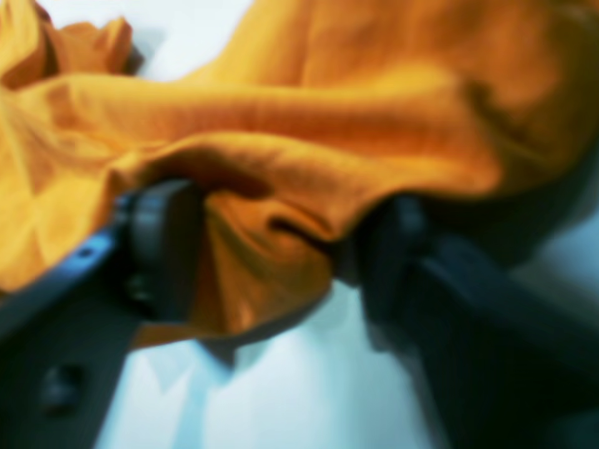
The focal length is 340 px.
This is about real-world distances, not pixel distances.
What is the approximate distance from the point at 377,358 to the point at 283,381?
0.034 meters

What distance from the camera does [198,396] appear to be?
131mm

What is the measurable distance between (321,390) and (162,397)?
2.88 inches

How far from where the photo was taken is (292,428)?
11.2 centimetres

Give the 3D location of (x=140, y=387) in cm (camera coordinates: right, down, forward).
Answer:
(-7.0, 7.2, 14.6)

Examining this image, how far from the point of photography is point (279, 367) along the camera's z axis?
0.118m

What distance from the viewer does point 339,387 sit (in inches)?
4.23

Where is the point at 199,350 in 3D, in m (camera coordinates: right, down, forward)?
(-0.040, 0.051, 0.135)

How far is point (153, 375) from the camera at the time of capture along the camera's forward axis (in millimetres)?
144

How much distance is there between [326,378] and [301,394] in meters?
0.011

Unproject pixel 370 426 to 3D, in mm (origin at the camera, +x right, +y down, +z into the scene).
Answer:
(21, 59, 101)

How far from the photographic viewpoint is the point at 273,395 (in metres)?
0.117

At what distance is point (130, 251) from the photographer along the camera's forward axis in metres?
0.079

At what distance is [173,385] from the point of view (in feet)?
0.452

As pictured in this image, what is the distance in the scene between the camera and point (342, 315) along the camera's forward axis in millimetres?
109

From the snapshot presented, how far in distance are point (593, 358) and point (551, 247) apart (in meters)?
0.048
